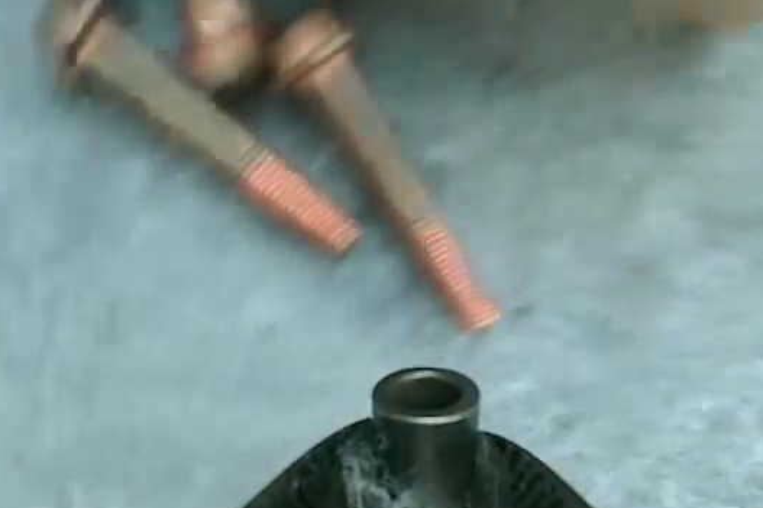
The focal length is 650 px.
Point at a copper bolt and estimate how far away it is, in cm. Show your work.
Location: (313, 61)
Endpoints: (293, 26), (465, 260)
Size in pixels = √((465 - 293)² + (260 - 26)²) = 290 px
Actual size ≈ 6.0 cm
Depth = focal length × actual size / size in pixels = 650 × 6.0 / 290 = 13.4 cm
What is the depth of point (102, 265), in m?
0.15
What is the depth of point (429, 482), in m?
0.11
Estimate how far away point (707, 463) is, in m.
0.16
